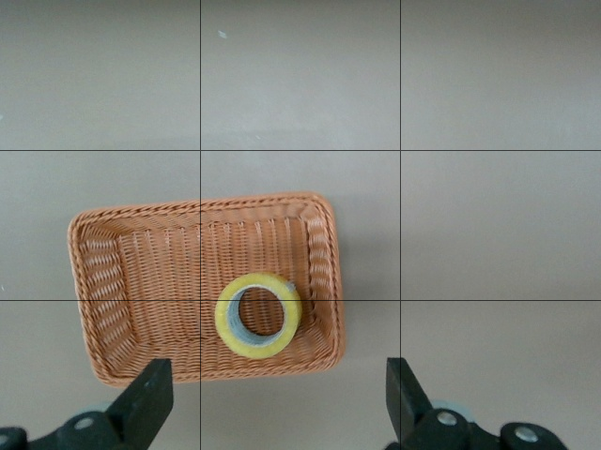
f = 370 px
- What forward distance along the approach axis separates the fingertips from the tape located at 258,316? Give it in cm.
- 36.7 centimetres
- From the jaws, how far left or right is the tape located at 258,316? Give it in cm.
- left 5.6 centimetres
